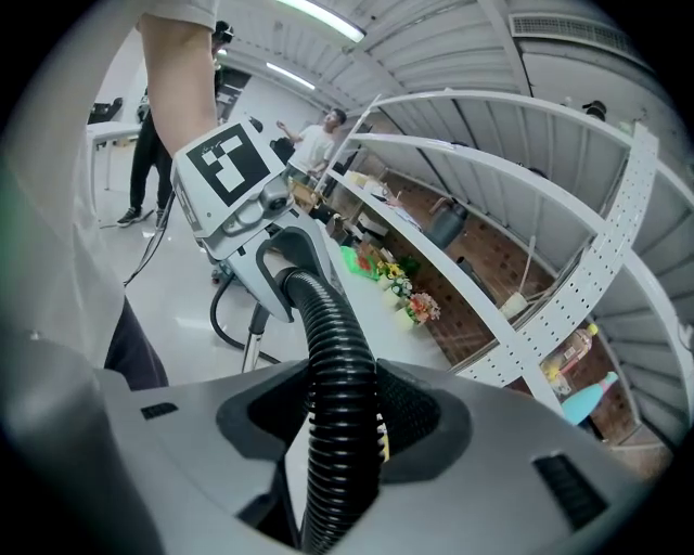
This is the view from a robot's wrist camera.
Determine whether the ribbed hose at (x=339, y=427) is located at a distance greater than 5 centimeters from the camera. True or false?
true

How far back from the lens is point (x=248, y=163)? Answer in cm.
10.2

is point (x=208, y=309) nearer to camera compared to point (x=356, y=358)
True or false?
false

